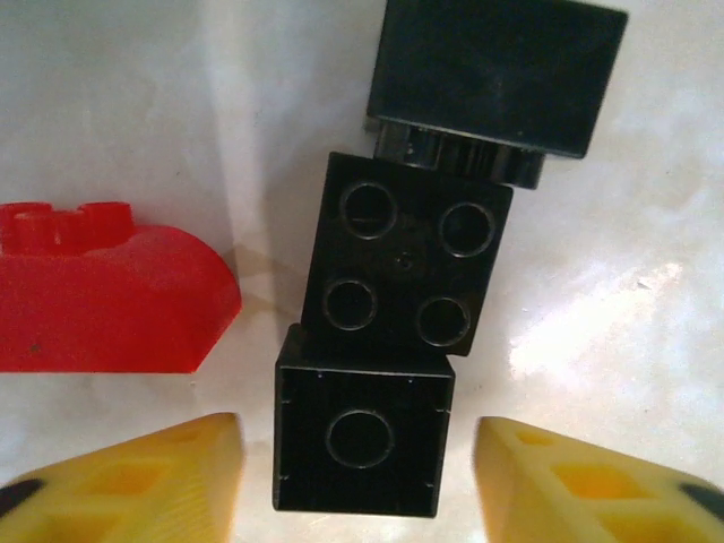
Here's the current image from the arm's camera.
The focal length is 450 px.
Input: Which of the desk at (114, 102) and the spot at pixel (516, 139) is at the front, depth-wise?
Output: The spot at pixel (516, 139) is the nearer one.
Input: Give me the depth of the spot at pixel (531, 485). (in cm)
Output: 6.6 cm or so.
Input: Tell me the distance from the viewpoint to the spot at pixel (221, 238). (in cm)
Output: It's about 9.6 cm away.
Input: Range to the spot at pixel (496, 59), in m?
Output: It's about 0.058 m away.
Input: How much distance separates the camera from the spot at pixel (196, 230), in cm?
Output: 9.6 cm, roughly.
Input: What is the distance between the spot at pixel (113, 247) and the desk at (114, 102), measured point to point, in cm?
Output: Straight line: 3.4 cm.
